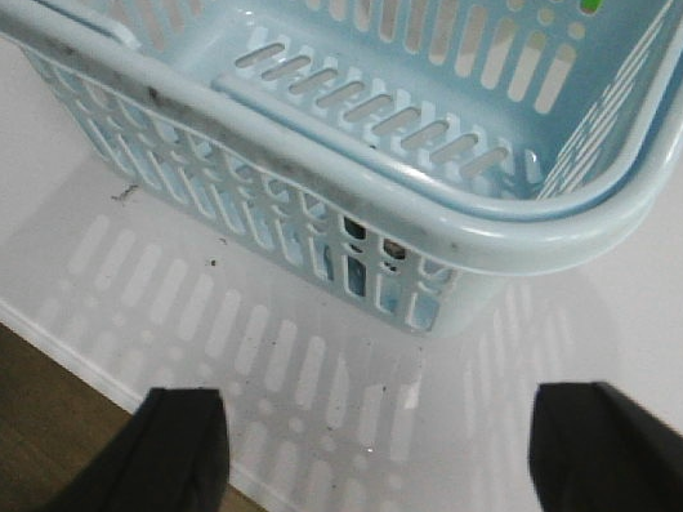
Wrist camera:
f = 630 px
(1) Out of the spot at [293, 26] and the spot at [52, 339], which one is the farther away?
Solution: The spot at [293, 26]
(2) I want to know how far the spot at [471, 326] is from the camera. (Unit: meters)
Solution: Around 0.368m
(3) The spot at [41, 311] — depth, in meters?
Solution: Around 0.370m
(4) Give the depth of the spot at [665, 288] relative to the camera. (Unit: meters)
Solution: Around 0.380m
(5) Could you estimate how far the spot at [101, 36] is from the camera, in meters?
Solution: Around 0.217m
